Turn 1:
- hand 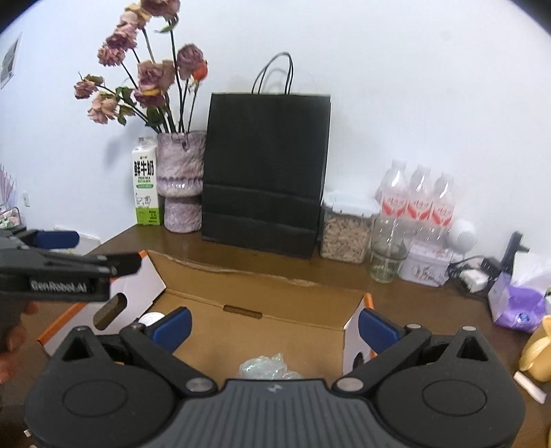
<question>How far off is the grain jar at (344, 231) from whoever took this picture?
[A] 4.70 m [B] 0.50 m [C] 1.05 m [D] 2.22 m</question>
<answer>[B]</answer>
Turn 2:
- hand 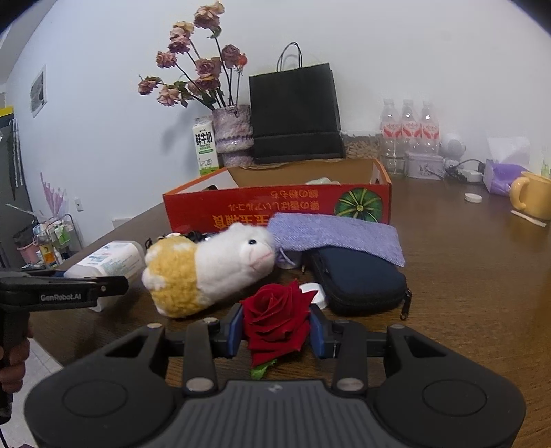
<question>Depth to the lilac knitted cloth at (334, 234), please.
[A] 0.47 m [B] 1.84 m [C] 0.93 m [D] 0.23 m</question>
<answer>[D]</answer>
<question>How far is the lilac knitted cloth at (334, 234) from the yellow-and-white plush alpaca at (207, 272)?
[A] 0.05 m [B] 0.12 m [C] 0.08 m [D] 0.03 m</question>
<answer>[B]</answer>
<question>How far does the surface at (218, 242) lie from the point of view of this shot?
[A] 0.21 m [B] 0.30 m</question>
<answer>[A]</answer>
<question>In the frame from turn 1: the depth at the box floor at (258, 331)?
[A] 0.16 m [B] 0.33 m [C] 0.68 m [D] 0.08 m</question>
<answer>[B]</answer>
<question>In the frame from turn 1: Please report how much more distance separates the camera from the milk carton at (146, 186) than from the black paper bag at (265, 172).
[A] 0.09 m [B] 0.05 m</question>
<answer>[A]</answer>
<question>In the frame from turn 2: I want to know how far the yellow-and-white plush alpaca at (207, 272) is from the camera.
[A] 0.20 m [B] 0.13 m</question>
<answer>[A]</answer>
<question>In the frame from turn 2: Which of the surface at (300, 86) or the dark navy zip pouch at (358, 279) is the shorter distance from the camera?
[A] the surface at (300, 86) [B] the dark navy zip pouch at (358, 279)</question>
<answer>[B]</answer>
